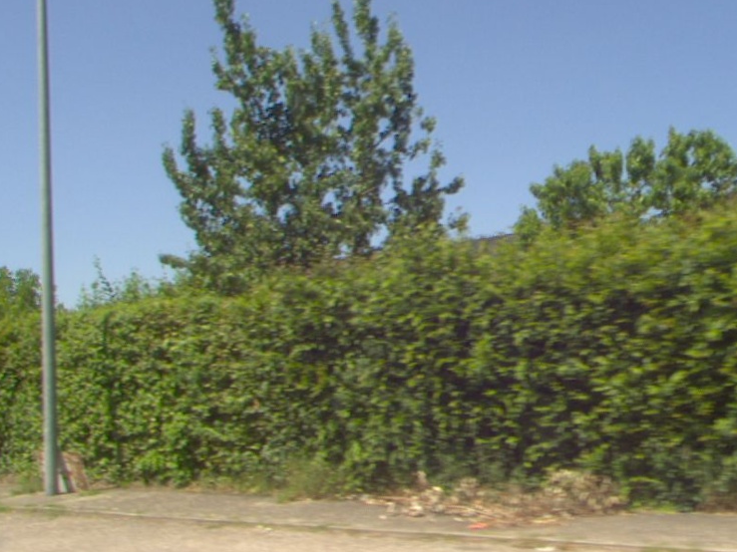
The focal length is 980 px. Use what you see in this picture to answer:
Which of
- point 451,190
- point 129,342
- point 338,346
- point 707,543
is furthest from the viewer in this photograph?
point 451,190

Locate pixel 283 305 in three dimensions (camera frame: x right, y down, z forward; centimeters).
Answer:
(-89, 31, 1077)

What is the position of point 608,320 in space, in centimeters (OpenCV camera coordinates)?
(212, 37, 846)

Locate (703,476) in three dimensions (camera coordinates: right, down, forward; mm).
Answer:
(2772, 1581, 7755)

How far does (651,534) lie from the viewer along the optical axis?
7.15 meters

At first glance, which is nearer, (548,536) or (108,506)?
(548,536)

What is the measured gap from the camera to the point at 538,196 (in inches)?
779

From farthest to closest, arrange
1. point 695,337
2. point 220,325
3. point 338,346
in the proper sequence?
point 220,325, point 338,346, point 695,337

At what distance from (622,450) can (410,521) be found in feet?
6.47

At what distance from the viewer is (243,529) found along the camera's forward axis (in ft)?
28.9

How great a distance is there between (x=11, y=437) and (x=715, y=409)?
9962 mm

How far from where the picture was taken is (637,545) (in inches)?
266

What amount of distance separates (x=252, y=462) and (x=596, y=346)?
4.38 meters

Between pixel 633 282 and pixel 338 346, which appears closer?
pixel 633 282

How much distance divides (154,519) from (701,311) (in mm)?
5569

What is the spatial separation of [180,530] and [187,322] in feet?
10.3

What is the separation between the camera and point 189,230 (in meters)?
13.5

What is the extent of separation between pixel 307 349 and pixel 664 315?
13.2 ft

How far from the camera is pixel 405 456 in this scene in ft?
31.4

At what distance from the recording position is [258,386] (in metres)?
11.0

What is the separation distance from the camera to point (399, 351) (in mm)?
9792

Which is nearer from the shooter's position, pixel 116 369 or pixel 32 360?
pixel 116 369

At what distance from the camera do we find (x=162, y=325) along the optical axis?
12.1 meters
